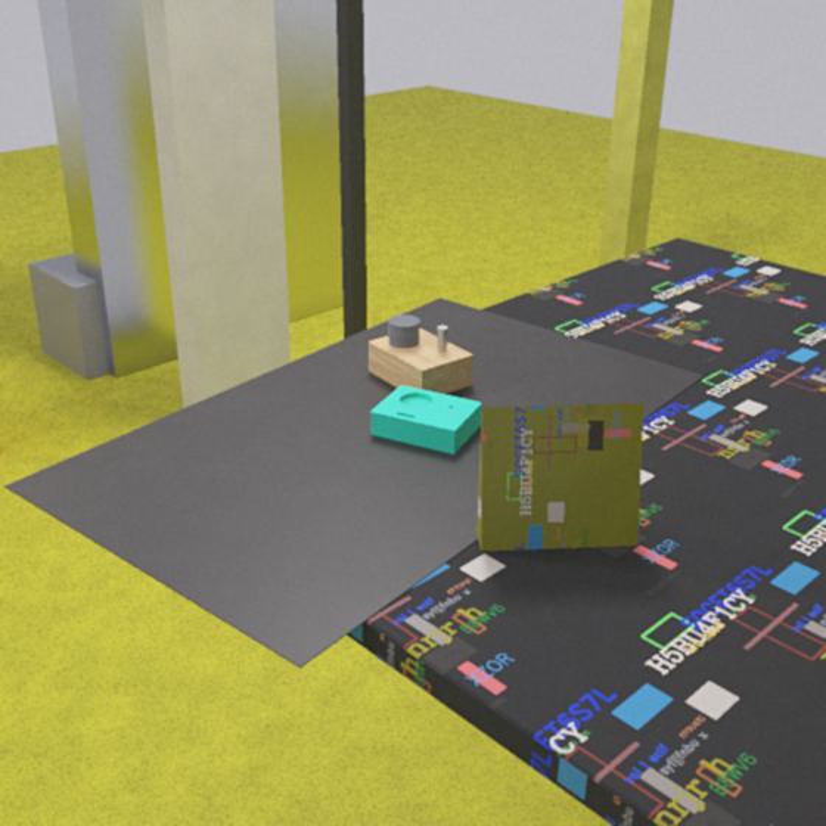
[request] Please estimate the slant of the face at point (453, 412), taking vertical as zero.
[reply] around 90 degrees
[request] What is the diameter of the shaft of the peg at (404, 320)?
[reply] around 3.4 cm
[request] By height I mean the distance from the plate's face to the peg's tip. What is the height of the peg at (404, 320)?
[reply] around 2.5 cm
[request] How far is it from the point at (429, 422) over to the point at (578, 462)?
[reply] around 19.5 cm
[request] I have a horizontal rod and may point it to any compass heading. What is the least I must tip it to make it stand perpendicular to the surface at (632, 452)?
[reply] around 14 degrees
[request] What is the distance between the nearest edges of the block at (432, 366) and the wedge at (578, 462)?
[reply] around 24.5 cm
